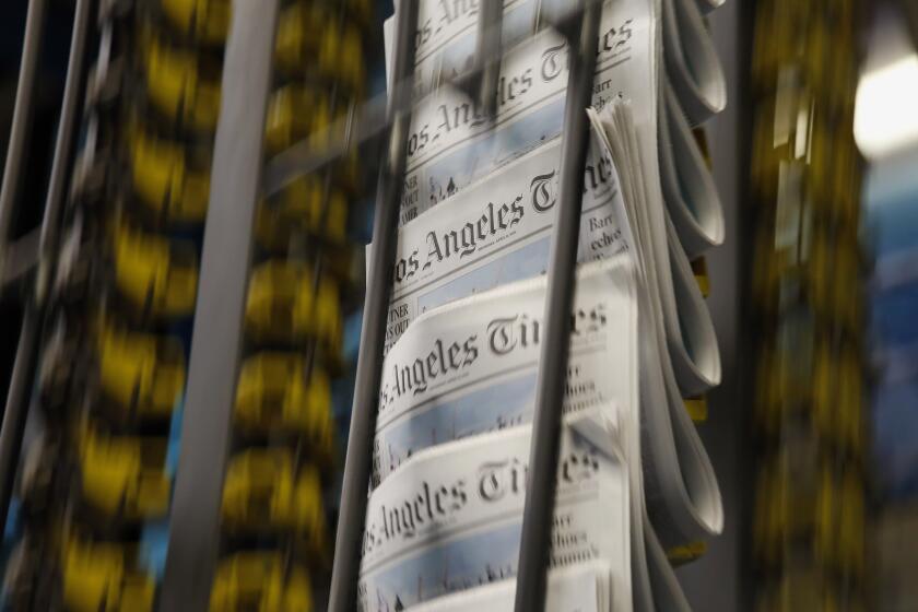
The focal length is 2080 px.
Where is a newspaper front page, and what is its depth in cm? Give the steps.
Location: (504, 364)
Edge pixels: (379, 408), (635, 325)
Size in the image = sqrt((635 - 379)^2 + (408 - 325)^2) = 269 px
Physical size ≈ 26.0 cm
Distance = focal length * physical size / size in the image = 2080 * 26.0 / 269 = 201.0 cm
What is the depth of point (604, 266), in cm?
193.8
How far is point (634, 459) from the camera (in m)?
1.838
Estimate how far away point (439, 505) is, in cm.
198.6
